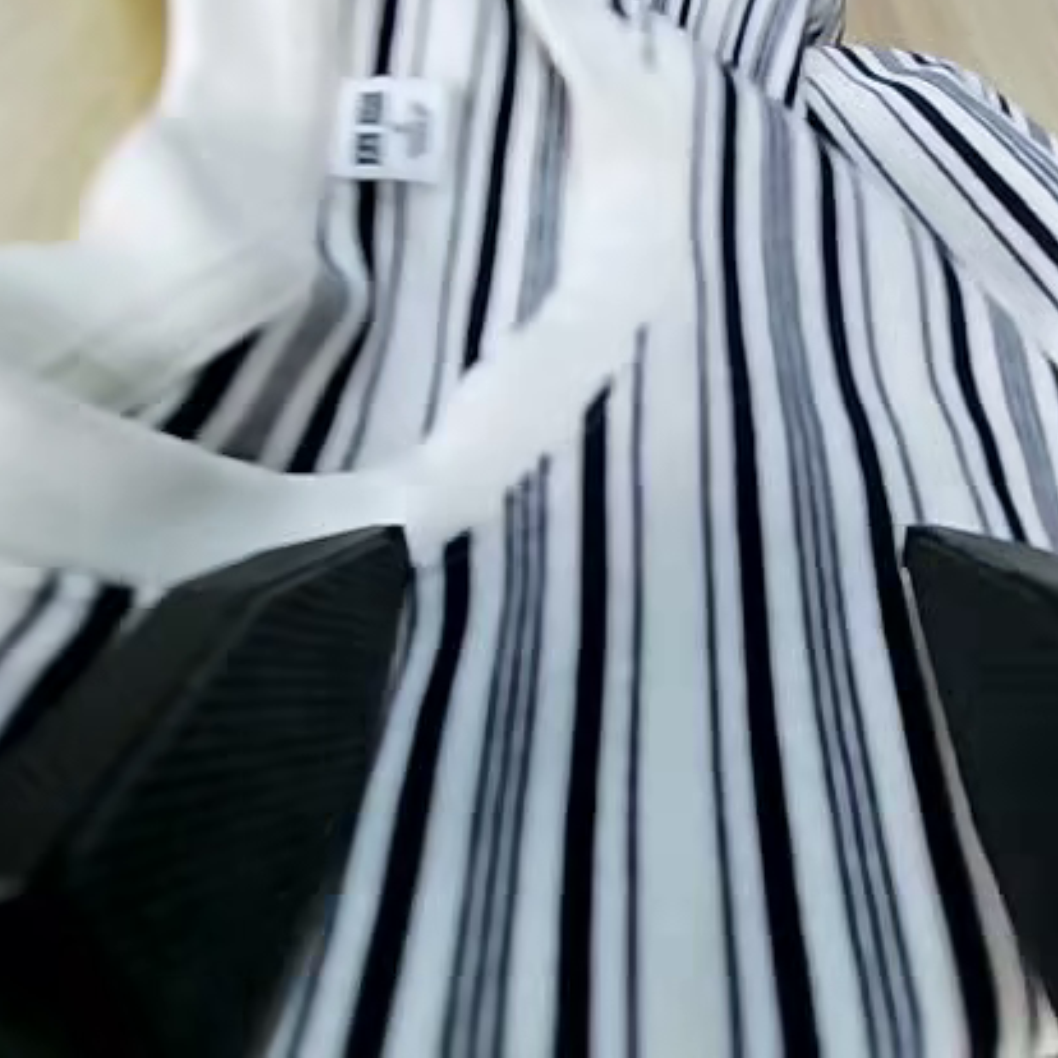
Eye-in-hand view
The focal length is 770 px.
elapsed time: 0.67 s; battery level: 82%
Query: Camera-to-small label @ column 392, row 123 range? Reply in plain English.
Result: The camera is separated from the small label @ column 392, row 123 by 146 mm.
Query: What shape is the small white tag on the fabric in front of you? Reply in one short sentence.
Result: The tag is roughly square.
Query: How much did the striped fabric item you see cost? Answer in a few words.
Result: Can't tell from the photo.
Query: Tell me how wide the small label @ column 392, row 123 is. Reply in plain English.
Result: Edge to edge, the small label @ column 392, row 123 spans 18 mm.
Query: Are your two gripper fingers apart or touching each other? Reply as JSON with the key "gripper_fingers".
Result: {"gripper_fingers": "apart"}
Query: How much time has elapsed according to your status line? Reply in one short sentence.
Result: The elapsed time is 0.67 s.
